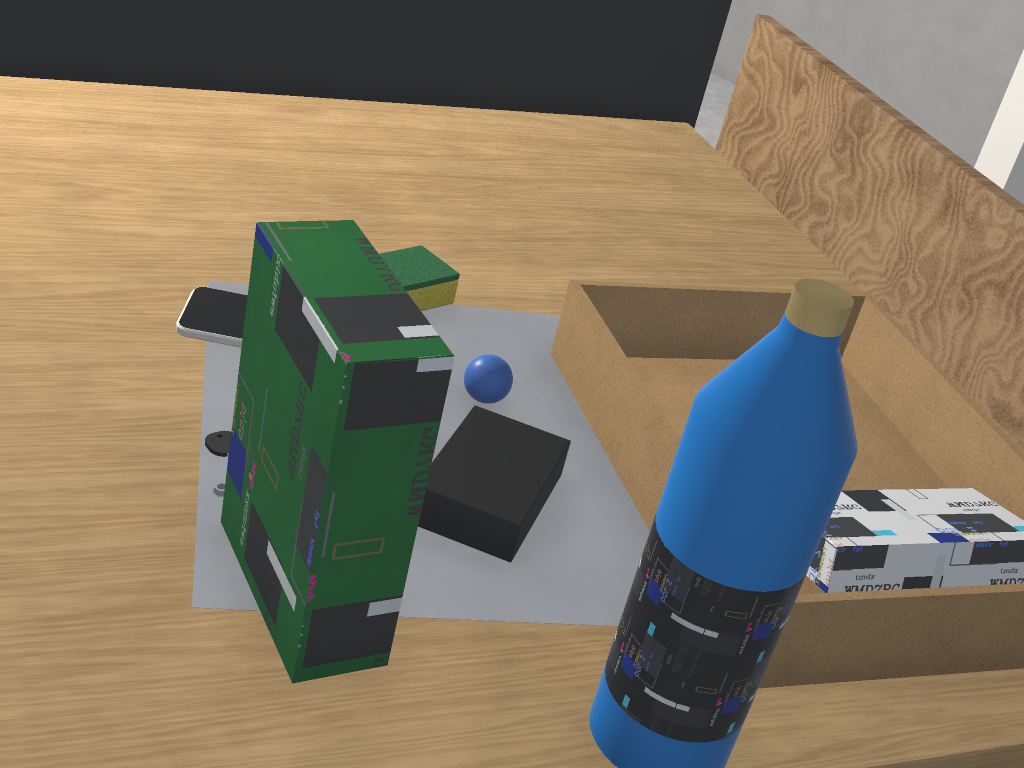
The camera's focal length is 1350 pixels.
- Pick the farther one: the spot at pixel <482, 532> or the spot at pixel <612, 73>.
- Between the spot at pixel <482, 532> and the spot at pixel <612, 73>, the one lying at greater depth is the spot at pixel <612, 73>.
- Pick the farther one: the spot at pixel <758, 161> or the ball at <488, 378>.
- Between the spot at pixel <758, 161> and the ball at <488, 378>, the one lying at greater depth is the spot at pixel <758, 161>.
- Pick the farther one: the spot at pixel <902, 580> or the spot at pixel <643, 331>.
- Between the spot at pixel <902, 580> and the spot at pixel <643, 331>, the one lying at greater depth is the spot at pixel <643, 331>.
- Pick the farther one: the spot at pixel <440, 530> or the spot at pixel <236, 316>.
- Between the spot at pixel <440, 530> and the spot at pixel <236, 316>, the one lying at greater depth is the spot at pixel <236, 316>.
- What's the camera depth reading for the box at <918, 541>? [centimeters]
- The box at <918, 541> lies at roughly 95.0 cm from the camera.
